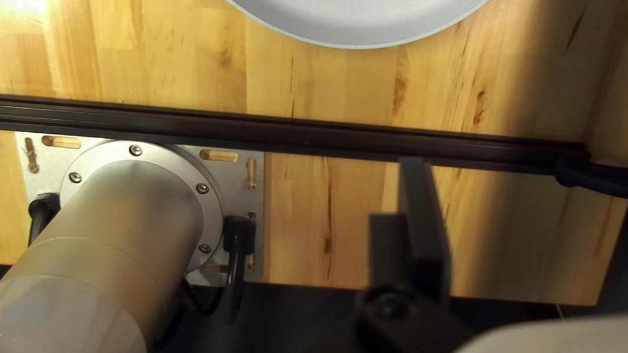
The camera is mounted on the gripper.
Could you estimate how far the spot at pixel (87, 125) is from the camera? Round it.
0.47 m.

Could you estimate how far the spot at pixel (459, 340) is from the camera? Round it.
0.09 m.

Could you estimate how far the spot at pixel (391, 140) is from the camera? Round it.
0.45 m.

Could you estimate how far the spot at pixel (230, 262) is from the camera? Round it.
0.50 m.

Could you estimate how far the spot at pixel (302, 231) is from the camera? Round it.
0.51 m.

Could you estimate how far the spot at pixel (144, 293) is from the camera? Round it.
0.37 m.

